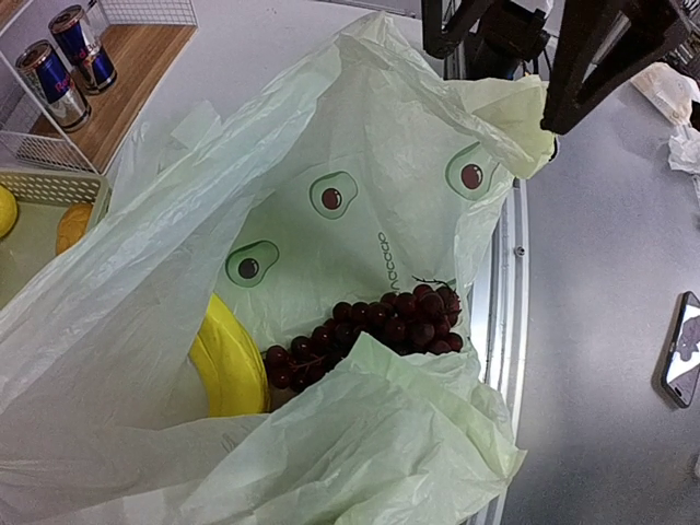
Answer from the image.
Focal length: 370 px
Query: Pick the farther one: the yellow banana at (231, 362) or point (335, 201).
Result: I'd go with point (335, 201).
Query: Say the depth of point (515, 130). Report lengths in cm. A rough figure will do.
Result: 17 cm.
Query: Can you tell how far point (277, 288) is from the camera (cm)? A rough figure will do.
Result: 37 cm or so.
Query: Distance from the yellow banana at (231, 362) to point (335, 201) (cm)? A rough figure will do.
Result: Just about 19 cm.
